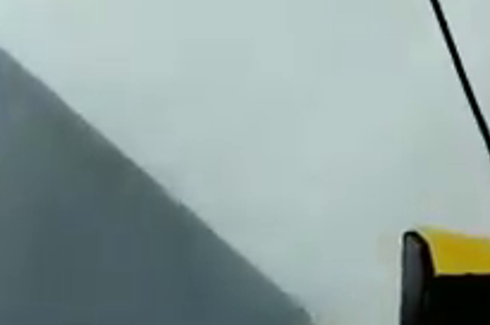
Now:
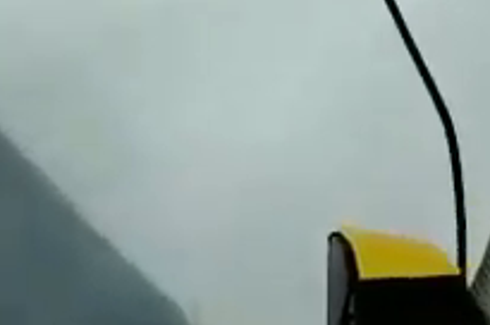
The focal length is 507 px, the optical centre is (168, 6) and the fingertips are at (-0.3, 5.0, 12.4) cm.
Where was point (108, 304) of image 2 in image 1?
[245, 308]
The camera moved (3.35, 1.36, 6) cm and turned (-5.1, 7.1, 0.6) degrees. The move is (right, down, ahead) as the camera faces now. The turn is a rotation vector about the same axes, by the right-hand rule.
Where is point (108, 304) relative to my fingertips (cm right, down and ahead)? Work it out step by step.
In image 1: (245, 308)
Lens distortion: too large to triangulate
Estimated depth ≈ 15.7 cm
Right of the camera ≈ -2.1 cm
Down from the camera ≈ 10.6 cm
Offset = (right, down, depth) − fingertips = (-2.1, 10.6, 15.7) − (-0.3, 5.0, 12.4) = (-1.8, 5.6, 3.3) cm
Would closing now pinch that exact spot? no
